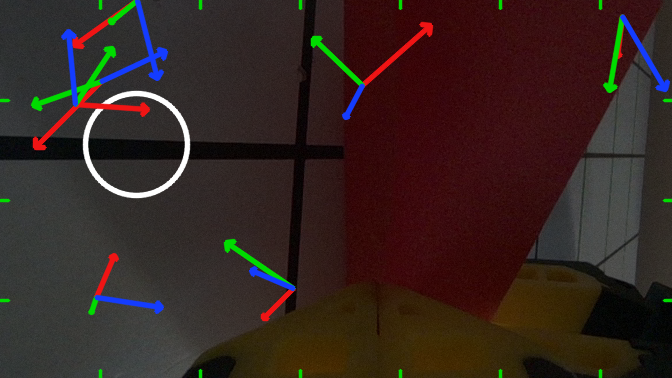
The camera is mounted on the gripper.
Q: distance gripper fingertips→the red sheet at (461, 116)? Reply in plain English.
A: Estimated at 2.2in.
